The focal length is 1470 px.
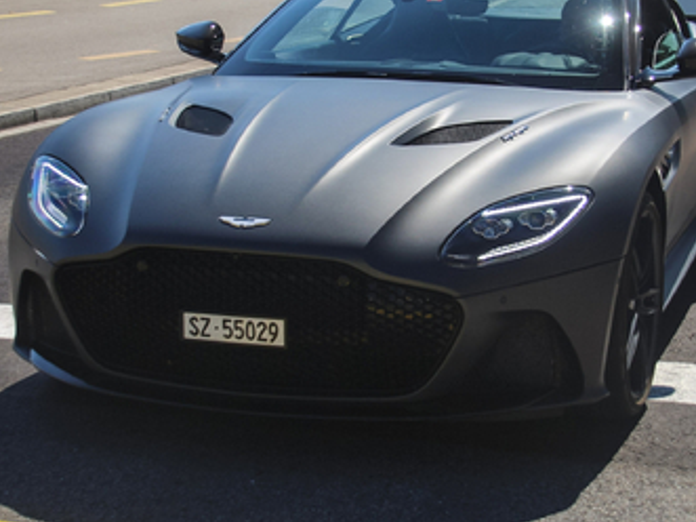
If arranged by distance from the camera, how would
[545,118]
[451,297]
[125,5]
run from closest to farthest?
[451,297]
[545,118]
[125,5]

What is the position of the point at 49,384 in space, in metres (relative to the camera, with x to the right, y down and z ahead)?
(-1.04, 0.43, 5.12)

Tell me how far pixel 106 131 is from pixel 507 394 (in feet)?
5.42

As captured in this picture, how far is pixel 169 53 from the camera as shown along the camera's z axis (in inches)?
544

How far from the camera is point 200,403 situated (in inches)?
170

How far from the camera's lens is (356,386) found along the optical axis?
4.21 metres

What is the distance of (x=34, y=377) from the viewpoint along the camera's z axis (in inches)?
206

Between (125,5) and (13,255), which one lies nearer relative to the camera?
(13,255)

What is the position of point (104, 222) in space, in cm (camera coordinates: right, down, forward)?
(-73, -12, 438)

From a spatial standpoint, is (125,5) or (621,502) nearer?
(621,502)

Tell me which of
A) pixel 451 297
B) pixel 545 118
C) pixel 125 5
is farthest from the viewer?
pixel 125 5

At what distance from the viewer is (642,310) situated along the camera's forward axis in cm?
477

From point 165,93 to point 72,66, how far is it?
7760 millimetres

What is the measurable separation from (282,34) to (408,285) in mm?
2095

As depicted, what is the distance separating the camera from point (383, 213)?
417 centimetres

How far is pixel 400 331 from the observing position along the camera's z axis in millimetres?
4137

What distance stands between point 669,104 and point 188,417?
2.12m

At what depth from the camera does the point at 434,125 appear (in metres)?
4.72

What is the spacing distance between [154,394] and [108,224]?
52 centimetres

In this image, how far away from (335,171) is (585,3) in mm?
1888

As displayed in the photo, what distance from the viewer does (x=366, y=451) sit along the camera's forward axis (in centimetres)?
455

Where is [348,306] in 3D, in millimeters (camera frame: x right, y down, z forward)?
(0, 126, 4120)
